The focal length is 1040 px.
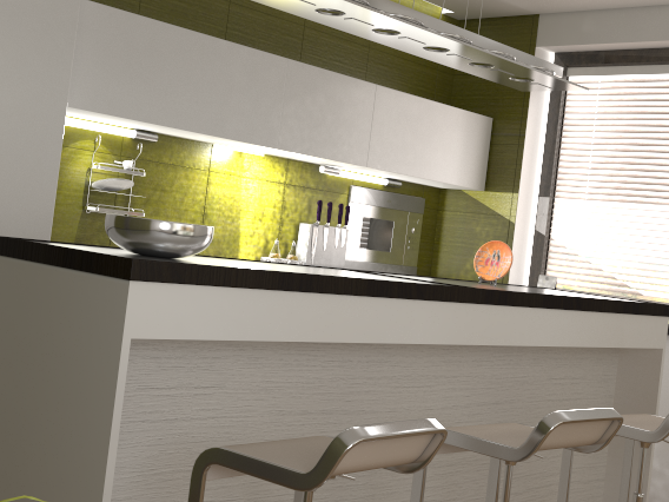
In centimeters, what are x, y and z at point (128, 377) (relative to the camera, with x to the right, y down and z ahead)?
(-55, 34, 281)

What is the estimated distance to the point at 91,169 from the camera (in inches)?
179

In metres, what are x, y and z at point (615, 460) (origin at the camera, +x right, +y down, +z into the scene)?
(1.27, 0.94, 4.79)

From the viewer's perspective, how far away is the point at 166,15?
4.76 metres

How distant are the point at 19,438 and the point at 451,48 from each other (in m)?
2.05

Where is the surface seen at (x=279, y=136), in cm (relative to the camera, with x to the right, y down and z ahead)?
(-26, -54, 489)

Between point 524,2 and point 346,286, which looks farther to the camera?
point 524,2

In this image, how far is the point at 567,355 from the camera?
448 cm

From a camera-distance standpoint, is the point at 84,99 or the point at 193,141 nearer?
the point at 84,99

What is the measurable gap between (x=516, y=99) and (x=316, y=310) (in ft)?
11.1

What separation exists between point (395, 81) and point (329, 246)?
1.14m

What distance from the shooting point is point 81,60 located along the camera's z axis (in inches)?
160

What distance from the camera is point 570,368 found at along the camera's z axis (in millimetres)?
4510

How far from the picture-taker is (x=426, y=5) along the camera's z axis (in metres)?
6.12

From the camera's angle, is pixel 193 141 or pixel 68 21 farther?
pixel 193 141

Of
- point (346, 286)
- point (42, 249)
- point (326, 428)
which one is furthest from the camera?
point (326, 428)

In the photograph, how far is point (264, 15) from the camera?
519 centimetres

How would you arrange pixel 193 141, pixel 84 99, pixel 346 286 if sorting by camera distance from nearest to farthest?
pixel 346 286 < pixel 84 99 < pixel 193 141

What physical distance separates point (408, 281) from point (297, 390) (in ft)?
1.92

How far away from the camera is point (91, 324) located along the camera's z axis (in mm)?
2626

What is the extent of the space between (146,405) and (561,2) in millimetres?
3748

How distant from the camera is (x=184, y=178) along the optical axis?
492 cm

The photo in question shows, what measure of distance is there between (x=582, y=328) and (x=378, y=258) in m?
2.00
